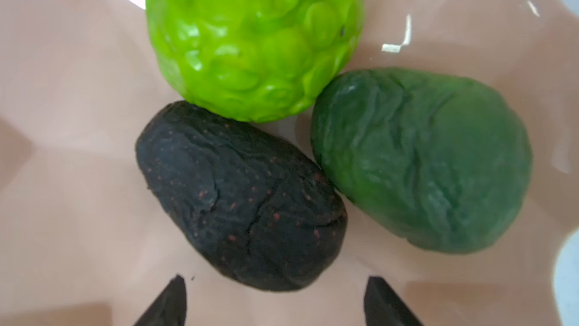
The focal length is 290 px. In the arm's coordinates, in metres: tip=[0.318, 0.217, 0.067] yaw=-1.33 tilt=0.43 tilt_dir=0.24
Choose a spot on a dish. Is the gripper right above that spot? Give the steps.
Dish: at (1, 77)
Going straight down, the gripper lands at: (273, 290)
Error right in the image: about -0.100 m
Error up in the image: about 0.068 m
Image right, in the arm's axes = (cos(yaw), sin(yaw)) = (cos(-1.33), sin(-1.33)) = (0.238, -0.971)
Image up, in the arm's axes = (-sin(yaw), cos(yaw)) = (0.971, 0.238)
Move = error right * image right + error up * image up = -0.100 * (0.238, -0.971) + 0.068 * (0.971, 0.238) = (0.042, 0.113) m
New position = tip + move = (0.318, 0.217) + (0.042, 0.113) = (0.360, 0.330) m
Distance to move = sqrt(0.042^2 + 0.113^2) = 0.121 m
Lined up (within 0.02 m)? 0.121 >= 0.02, so no
